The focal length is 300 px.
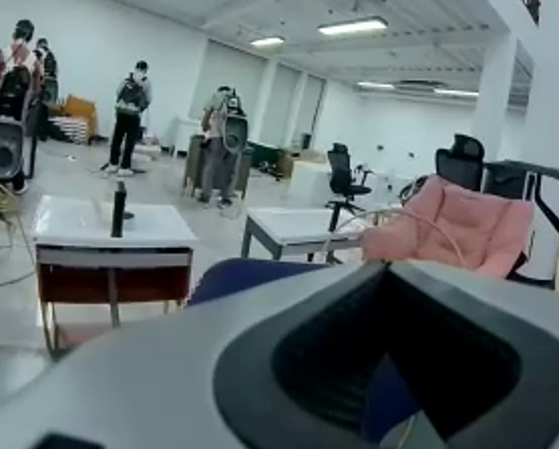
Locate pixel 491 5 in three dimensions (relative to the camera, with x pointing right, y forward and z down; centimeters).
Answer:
(169.0, 160.0, -174.5)

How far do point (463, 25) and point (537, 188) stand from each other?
2418mm

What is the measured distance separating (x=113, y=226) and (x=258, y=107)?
5676 mm

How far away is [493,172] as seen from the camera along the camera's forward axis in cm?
191.1

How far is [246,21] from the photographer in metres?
4.85

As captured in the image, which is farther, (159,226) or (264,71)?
(264,71)

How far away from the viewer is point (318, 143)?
21.367 ft

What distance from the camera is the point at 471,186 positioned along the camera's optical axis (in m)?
1.91

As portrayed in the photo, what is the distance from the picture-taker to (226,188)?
433.1 centimetres

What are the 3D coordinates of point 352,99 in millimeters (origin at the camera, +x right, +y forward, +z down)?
(1524, 6127, -2693)

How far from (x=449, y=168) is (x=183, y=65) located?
5.60m

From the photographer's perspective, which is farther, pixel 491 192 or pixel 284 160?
pixel 284 160

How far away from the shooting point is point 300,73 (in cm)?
581.8

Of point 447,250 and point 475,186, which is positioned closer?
point 447,250

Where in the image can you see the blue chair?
(272, 276)

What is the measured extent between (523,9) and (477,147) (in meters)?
1.97

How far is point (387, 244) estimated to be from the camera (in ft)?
4.63

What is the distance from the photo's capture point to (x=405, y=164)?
220.11 inches
